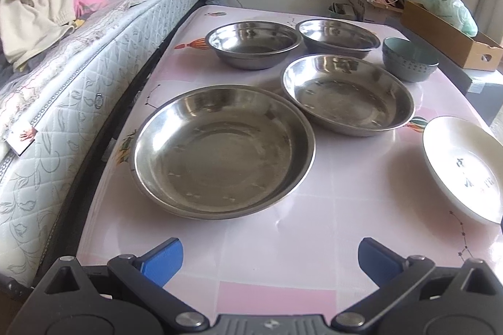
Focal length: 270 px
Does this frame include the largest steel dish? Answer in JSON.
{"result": true}
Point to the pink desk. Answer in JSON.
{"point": [334, 216]}
